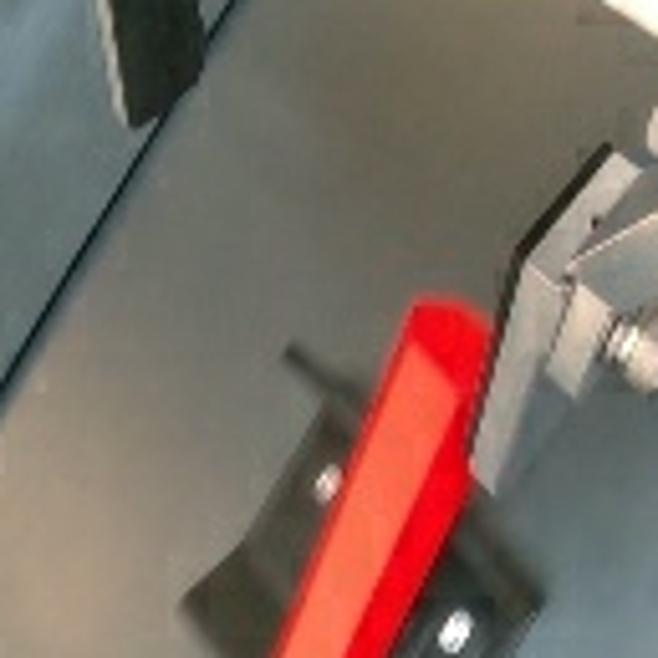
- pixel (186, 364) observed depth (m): 0.41
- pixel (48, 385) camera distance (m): 0.43
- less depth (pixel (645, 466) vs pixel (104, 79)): pixel (645, 466)
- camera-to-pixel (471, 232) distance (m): 0.38
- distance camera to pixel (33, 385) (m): 0.44
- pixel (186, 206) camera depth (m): 0.43
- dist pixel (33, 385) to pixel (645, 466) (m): 0.31
